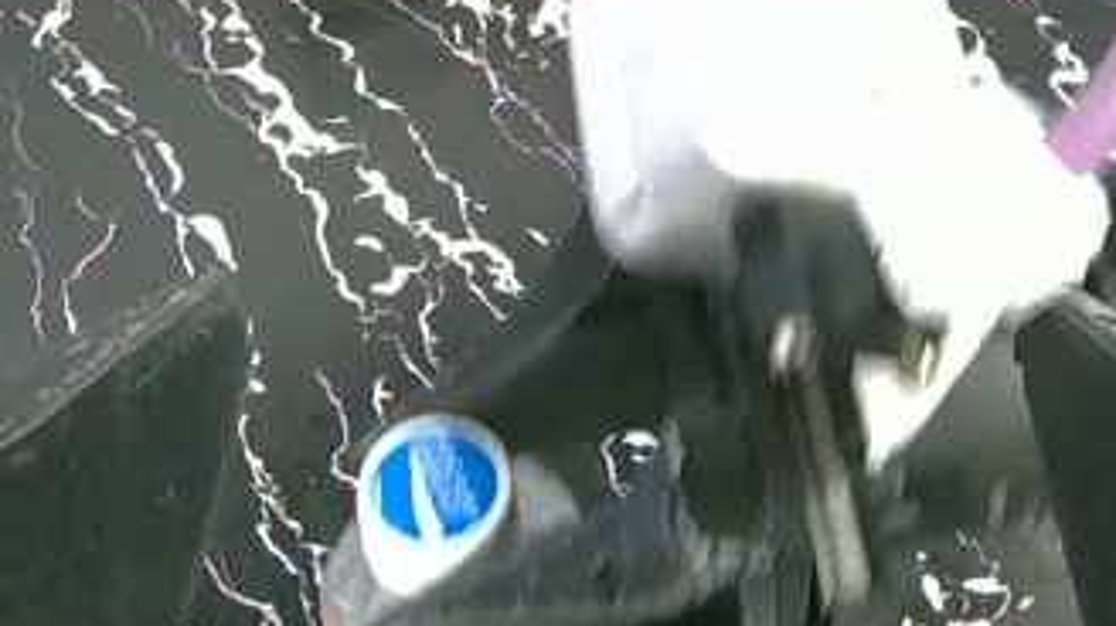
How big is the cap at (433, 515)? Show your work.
Physical size ≈ 3.1 cm
Edge pixels: (433, 416), (433, 583)
Size in pixels = 583 - 416 = 167 px
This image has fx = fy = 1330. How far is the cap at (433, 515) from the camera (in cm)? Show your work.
Depth = focal length · physical size / size in pixels = 1330 · 3.1 / 167 = 24.7 cm
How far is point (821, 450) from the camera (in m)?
0.186
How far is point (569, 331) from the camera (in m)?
0.240
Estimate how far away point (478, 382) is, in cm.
25.6
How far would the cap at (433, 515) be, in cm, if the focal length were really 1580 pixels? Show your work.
Depth = focal length · physical size / size in pixels = 1580 · 3.1 / 167 = 29.3 cm
